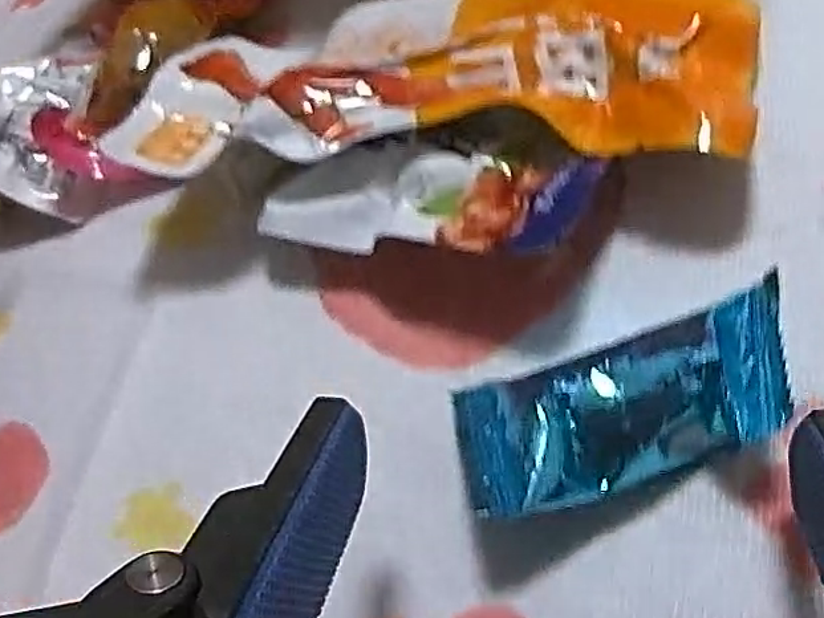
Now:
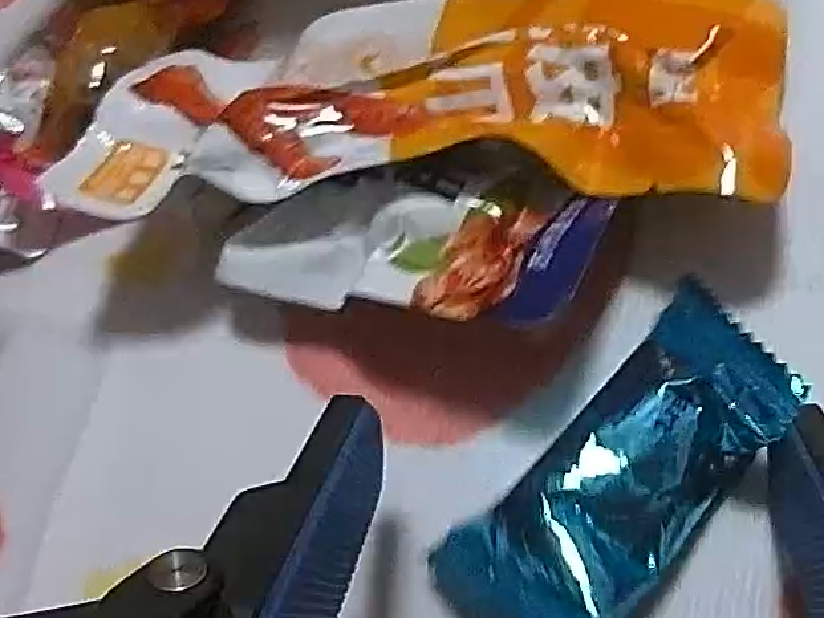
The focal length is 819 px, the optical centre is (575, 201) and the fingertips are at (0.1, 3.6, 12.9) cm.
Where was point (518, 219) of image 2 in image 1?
[524, 173]
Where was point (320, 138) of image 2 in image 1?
[353, 109]
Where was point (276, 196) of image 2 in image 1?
[315, 157]
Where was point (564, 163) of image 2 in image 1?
[565, 127]
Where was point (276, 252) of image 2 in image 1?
[313, 206]
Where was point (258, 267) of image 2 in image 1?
[296, 218]
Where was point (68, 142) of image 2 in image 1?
[118, 116]
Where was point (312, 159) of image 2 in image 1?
[347, 125]
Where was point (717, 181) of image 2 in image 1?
[694, 139]
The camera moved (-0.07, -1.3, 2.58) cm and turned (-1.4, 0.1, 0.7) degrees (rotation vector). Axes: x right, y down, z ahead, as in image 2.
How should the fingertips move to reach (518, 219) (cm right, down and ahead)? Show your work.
In image 1: (524, 173)
Lens distortion: small
Without the rotation = (524, 173) rotated by (1.4, -0.1, -0.7) degrees = (522, 154)
Parallax in y = 154 - 219 = -65 px
Pixels from centre = 154 - 201 = -47 px
Depth = (focal length · move down - pixels from centre · move ahead) / parallax = (819 · (-1.3) - (-47) · 2.58) / (-65) = (-1064.7 - (-121.26)) / (-65) = -943.44 / (-65) = 14.5 cm
Right of the camera = (x - centre x) · depth / focal length = (518 - 575) · 14.5 / 819 = -1.0 cm
Down from the camera = (y - centre y) · depth / focal length = (219 - 201) · 14.5 / 819 = 0.3 cm
Offset = (right, down, depth) - fingertips = (-1.0, 0.3, 14.5) - (0.1, 3.6, 12.9) = (-1.1, -3.3, 1.6) cm
Is that point where the fingertips would close? no
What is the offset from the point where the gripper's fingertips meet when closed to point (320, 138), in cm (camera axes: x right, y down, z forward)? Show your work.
In image 1: (353, 109)
Lens distortion: small
Without the rotation = (353, 109) rotated by (1.4, -0.1, -0.7) degrees = (350, 91)
Parallax in y = 91 - 138 = -47 px
Pixels from centre = 91 - 201 = -110 px
Depth = (focal length · move down - pixels from centre · move ahead) / parallax = (819 · (-1.3) - (-110) · 2.58) / (-47) = (-1064.7 - (-283.8)) / (-47) = -780.9 / (-47) = 16.6 cm
Right of the camera ≈ -5.3 cm
Down from the camera ≈ -1.3 cm
Offset = (right, down, depth) - fingertips = (-5.3, -1.3, 16.6) - (0.1, 3.6, 12.9) = (-5.4, -4.9, 3.7) cm
Is that point where the fingertips would close? no
